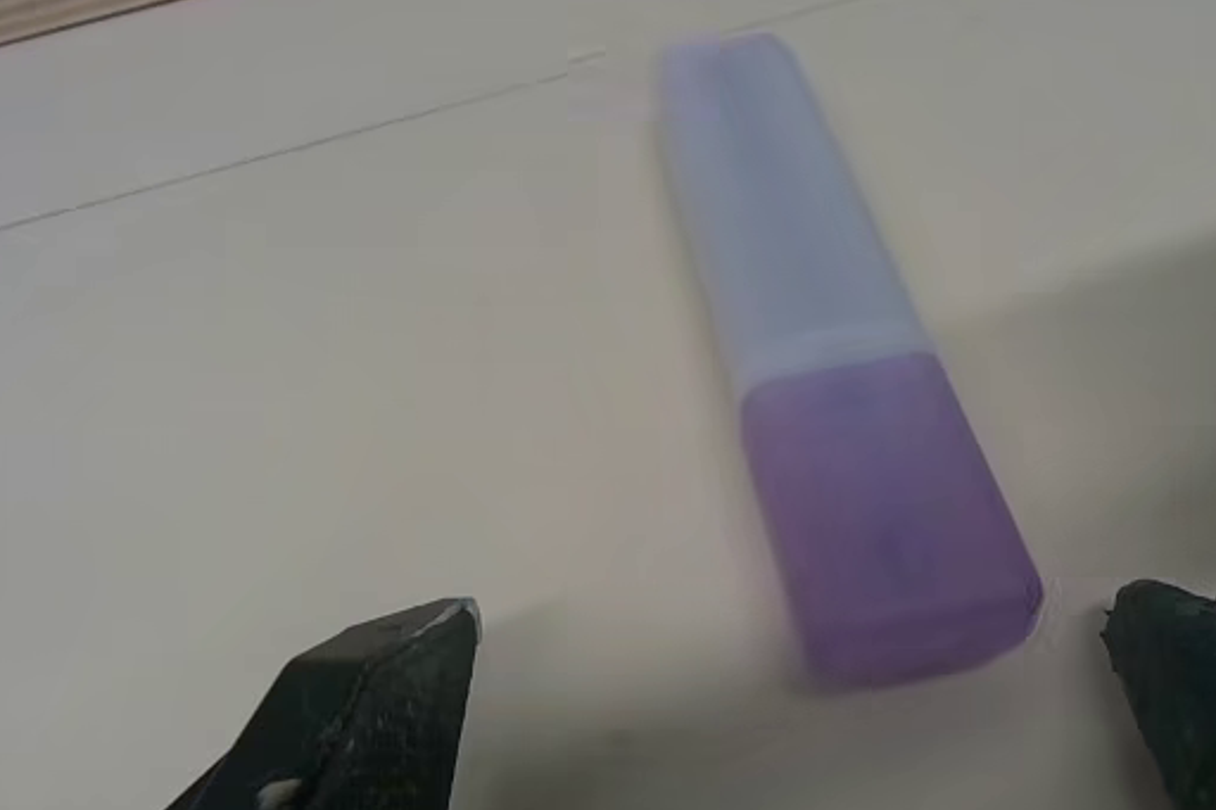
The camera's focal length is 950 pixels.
> Teleop here, how wide is the lavender marker so I can set the jaws? Reply in plain English.
The span of the lavender marker from edge to edge is 1.0in.
> Say the depth of the lavender marker. Reply in plain English.
Along the camera's viewing axis, the lavender marker is 3.9in out.
